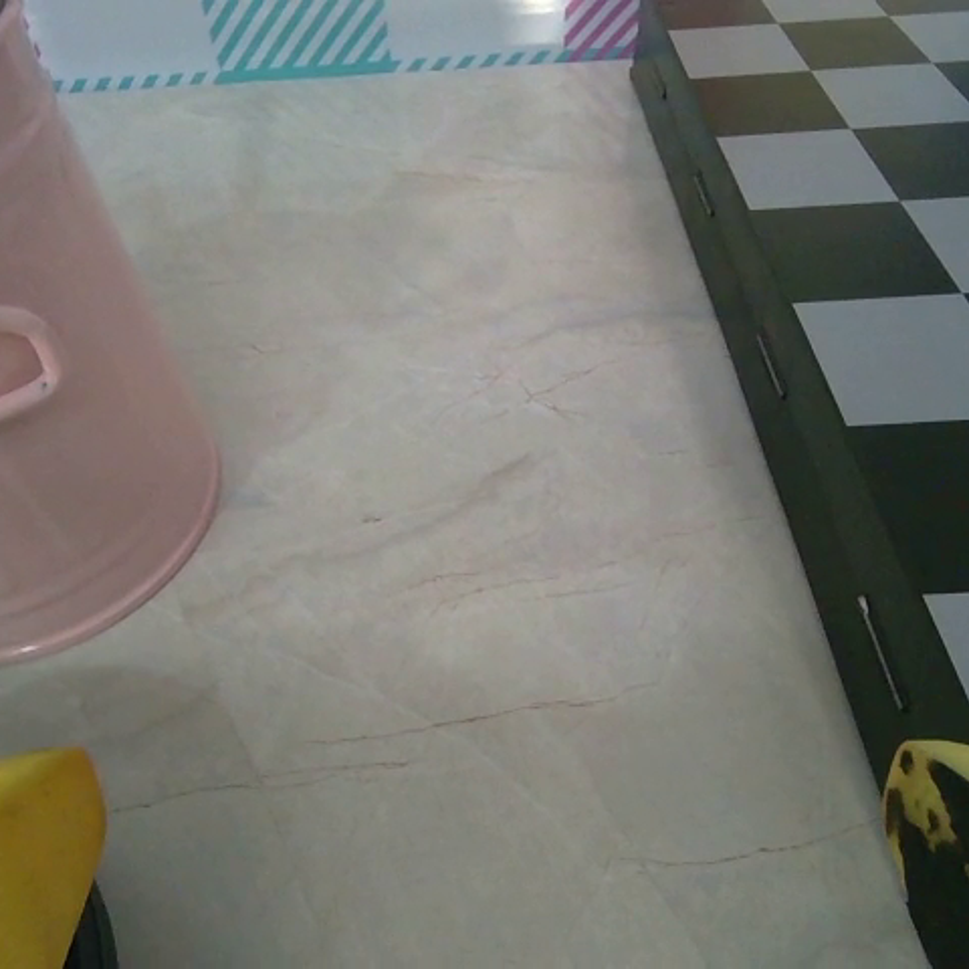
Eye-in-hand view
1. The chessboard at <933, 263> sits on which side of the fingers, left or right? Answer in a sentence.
For alignment with the chessboard at <933, 263>, the direction of travel is right.
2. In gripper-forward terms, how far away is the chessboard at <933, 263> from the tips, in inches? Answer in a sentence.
Counting only the direction the gripper points, the chessboard at <933, 263> is ahead of the jaw tips by 5.1 inches.
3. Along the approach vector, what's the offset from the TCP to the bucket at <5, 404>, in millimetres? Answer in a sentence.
The axial distance from the jaws to the bucket at <5, 404> is 59 millimetres.
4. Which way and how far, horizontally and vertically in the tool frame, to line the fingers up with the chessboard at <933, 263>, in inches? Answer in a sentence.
The in-plane displacement from the gripper axis to the chessboard at <933, 263> amounts to 4.3 inches right and 1.4 inches up.
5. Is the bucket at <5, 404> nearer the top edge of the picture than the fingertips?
Yes.
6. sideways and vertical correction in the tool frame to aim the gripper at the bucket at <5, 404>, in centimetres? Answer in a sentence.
Aligning the claw with the bucket at <5, 404> in the gripper's frame takes 8.3 centimetres left and 2.5 centimetres up.
